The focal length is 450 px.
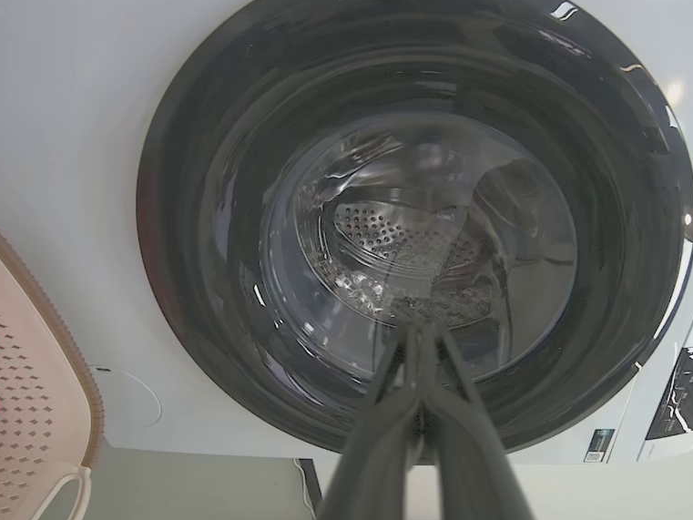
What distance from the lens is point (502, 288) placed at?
0.432 metres

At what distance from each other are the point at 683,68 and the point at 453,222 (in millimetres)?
219

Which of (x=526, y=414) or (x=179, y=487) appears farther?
(x=179, y=487)

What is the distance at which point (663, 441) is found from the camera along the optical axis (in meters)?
0.482

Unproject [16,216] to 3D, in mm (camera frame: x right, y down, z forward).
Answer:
(-303, -40, 460)

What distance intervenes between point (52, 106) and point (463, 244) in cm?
36.5

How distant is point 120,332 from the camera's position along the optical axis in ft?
1.682

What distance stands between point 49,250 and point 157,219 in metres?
0.149

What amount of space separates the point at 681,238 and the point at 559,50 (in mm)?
178

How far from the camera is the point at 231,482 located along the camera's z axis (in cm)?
93.0

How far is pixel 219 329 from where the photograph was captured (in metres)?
0.431

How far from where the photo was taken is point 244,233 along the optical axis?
1.338ft

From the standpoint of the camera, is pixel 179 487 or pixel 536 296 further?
pixel 179 487

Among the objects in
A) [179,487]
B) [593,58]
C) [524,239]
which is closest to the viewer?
[593,58]

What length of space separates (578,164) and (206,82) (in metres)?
0.286

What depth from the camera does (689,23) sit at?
0.274 m

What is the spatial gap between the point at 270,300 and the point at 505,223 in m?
0.233

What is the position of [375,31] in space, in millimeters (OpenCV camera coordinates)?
(20, -156, 306)

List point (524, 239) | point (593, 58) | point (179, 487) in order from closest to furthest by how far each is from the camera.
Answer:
1. point (593, 58)
2. point (524, 239)
3. point (179, 487)

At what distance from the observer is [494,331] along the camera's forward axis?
17.97 inches

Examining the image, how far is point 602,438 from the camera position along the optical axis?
0.479 m

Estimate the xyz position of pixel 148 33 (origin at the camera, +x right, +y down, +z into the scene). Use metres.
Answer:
(-0.142, -0.165, 0.351)

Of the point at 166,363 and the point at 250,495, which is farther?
the point at 250,495
